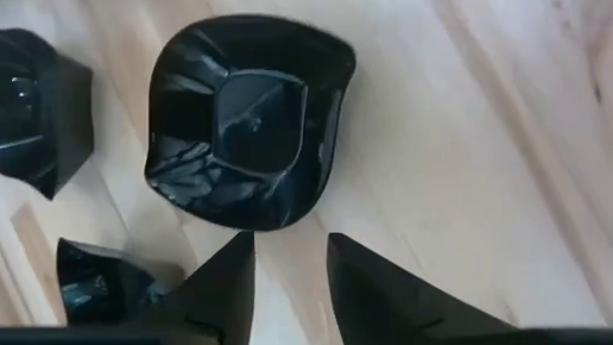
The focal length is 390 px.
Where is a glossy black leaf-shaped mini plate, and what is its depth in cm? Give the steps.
Location: (252, 71)
Edge pixels: (217, 222), (267, 16)
Size in pixels = sqrt((267 - 217)**2 + (222 - 16)**2) = 212 px
Physical size ~ 8.6 cm
Distance = focal length * physical size / size in pixels = 390 * 8.6 / 212 = 15.8 cm
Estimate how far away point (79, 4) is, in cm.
22.6
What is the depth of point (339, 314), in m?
0.095
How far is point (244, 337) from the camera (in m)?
0.084
